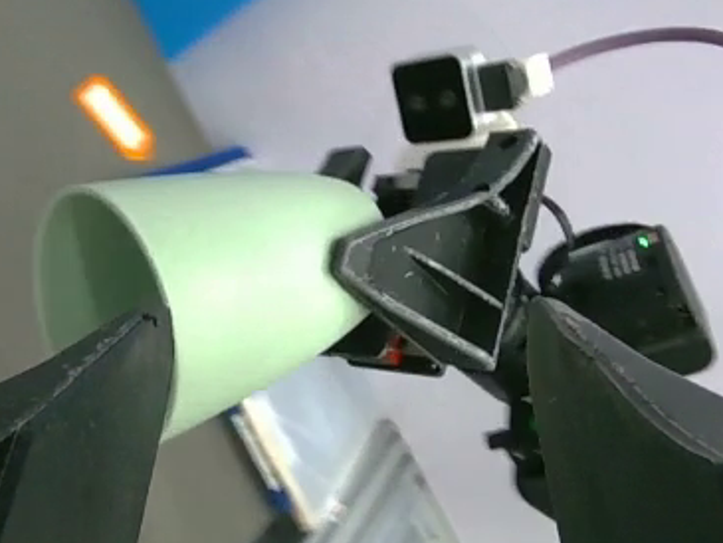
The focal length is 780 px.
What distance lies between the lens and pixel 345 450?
78.7 cm

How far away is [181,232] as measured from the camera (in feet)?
0.64

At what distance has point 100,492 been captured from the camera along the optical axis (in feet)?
0.36

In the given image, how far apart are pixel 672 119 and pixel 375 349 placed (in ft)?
1.64

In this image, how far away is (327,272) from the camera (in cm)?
22.8

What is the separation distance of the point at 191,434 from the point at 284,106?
369 millimetres

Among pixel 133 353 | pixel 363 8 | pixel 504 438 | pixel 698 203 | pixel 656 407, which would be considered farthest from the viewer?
pixel 363 8

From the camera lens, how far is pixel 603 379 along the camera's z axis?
0.341 feet

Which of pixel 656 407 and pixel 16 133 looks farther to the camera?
pixel 16 133

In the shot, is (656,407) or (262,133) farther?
(262,133)

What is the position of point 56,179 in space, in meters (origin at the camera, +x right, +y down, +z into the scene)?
(-0.242, -0.073, 0.603)

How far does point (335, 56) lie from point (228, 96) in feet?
0.45

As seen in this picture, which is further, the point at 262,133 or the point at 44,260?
the point at 262,133

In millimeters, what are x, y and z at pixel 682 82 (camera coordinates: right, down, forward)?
(283, -167, 679)

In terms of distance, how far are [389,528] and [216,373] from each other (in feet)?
2.16

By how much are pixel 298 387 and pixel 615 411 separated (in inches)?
26.16

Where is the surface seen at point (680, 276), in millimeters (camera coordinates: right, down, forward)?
(141, 2, 346)

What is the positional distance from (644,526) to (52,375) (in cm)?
7.6

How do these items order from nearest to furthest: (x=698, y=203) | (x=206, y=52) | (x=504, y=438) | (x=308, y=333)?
1. (x=308, y=333)
2. (x=504, y=438)
3. (x=698, y=203)
4. (x=206, y=52)

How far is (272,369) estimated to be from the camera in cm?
21.6

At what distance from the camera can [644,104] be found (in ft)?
2.28

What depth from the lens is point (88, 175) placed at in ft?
2.08

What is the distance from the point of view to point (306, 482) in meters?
0.71
